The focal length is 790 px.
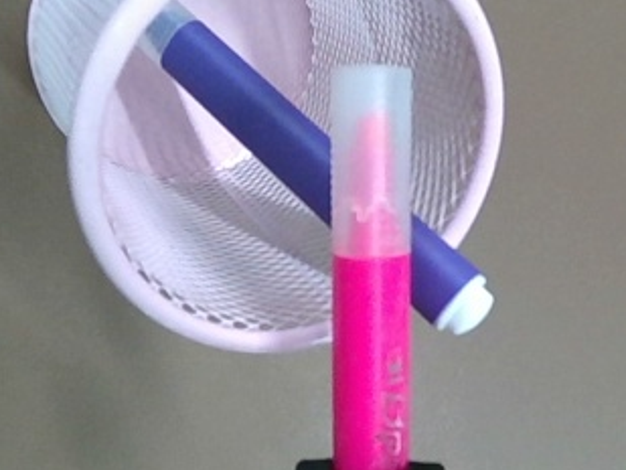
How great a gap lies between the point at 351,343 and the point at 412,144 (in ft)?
0.235

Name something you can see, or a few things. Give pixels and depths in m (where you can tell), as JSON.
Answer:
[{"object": "pink holder", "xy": [106, 19]}, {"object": "dark purple pen", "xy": [278, 136], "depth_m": 0.180}, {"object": "magenta pen", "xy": [373, 343], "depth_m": 0.142}]

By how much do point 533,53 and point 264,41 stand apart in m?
0.111

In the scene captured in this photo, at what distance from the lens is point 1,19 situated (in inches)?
8.51

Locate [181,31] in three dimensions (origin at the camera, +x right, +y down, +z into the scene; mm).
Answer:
(-31, -49, 194)

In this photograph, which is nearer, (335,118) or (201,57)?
(335,118)

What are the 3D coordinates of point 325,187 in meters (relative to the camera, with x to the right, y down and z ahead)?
(0.003, -0.011, 0.175)

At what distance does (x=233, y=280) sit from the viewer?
191 mm

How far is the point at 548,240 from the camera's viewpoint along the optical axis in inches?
13.21

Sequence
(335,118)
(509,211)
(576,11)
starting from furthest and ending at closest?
(509,211)
(576,11)
(335,118)

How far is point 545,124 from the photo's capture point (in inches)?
12.15

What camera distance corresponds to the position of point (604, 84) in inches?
12.34

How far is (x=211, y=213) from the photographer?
0.752 ft

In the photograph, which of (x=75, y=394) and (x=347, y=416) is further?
(x=75, y=394)

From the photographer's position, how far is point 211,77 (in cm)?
18.8

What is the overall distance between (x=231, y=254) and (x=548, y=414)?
0.798ft

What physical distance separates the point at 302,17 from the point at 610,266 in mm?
205

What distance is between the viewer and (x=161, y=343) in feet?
0.905
